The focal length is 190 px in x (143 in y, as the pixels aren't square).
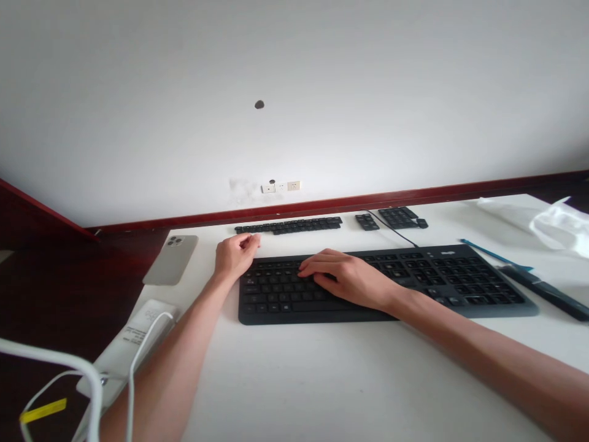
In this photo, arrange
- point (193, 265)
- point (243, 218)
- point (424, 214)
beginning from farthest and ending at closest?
point (243, 218) → point (424, 214) → point (193, 265)

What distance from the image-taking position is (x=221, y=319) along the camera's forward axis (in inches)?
11.50

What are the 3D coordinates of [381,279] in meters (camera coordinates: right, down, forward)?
(0.120, 0.110, 0.301)

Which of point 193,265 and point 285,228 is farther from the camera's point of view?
point 285,228

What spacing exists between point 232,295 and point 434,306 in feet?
0.944

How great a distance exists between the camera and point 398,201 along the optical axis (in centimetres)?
154.3

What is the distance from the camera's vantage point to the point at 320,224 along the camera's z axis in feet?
1.567

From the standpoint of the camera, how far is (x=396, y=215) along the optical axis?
1.655 feet

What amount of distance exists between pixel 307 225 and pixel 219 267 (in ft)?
0.791

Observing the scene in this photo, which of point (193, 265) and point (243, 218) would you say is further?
point (243, 218)

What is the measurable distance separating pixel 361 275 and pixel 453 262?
206mm

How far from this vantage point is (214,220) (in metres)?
1.500

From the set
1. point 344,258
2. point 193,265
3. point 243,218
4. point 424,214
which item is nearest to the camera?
point 344,258

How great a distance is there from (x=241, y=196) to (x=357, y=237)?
109.8 cm

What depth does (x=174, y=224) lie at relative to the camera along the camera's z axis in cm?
147.7

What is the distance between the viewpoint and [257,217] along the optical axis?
149.1cm

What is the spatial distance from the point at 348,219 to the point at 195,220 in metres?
1.397

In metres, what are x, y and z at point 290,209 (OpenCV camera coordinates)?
(-0.037, -0.121, 1.493)

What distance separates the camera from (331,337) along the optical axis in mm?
283

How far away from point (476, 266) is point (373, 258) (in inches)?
6.08

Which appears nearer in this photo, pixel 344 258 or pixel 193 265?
pixel 344 258

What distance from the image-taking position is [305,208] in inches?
59.48

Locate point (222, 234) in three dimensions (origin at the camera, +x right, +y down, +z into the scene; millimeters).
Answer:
(-185, 45, 466)
